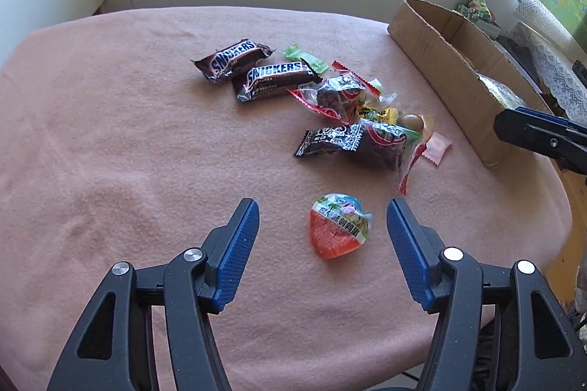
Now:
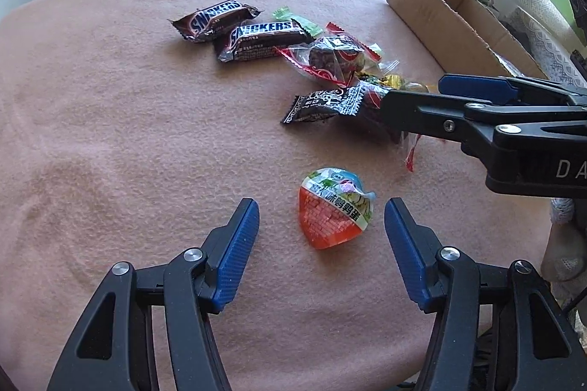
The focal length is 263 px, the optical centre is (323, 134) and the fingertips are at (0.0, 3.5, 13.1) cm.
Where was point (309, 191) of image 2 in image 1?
[318, 213]
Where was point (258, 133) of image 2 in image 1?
[275, 164]
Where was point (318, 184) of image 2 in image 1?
[326, 207]
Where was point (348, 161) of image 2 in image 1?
[351, 187]
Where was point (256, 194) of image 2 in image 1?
[274, 215]
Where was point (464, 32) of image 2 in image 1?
[457, 64]
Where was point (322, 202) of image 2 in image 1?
[328, 222]
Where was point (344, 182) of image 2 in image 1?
[346, 205]
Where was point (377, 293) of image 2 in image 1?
[374, 296]
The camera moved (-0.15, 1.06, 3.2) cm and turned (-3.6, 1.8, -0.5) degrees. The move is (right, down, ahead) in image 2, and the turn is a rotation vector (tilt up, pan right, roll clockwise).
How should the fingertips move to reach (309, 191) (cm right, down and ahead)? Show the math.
Match in image 1: (318, 213)
Lens distortion: small
Without the rotation = (318, 213) rotated by (3.6, -1.8, 0.5) degrees = (309, 195)
Disparity in y = 195 - 191 = 4 px, too small to triangulate
Depth by eye ≈ 13.3 cm
Right of the camera = (x - centre x) × depth / focal length = (309 - 323) × 13.3 / 263 = -0.7 cm
Down from the camera = (y - centre y) × depth / focal length = (191 - 134) × 13.3 / 263 = 2.9 cm
Offset = (right, down, depth) - fingertips = (-0.7, 2.9, 13.3) - (0.0, 3.5, 13.1) = (-0.7, -0.6, 0.2) cm
Between the fingers? yes
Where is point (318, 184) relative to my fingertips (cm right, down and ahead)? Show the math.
Match in image 1: (326, 207)
Lens distortion: small
Without the rotation = (326, 207) rotated by (3.6, -1.8, 0.5) degrees = (317, 189)
Disparity in y = 189 - 184 = 5 px, too small to triangulate
Depth by eye ≈ 13.5 cm
Right of the camera = (x - centre x) × depth / focal length = (318 - 323) × 13.5 / 263 = -0.3 cm
Down from the camera = (y - centre y) × depth / focal length = (184 - 134) × 13.5 / 263 = 2.6 cm
Offset = (right, down, depth) - fingertips = (-0.3, 2.6, 13.5) - (0.0, 3.5, 13.1) = (-0.3, -0.9, 0.4) cm
Between the fingers? maybe
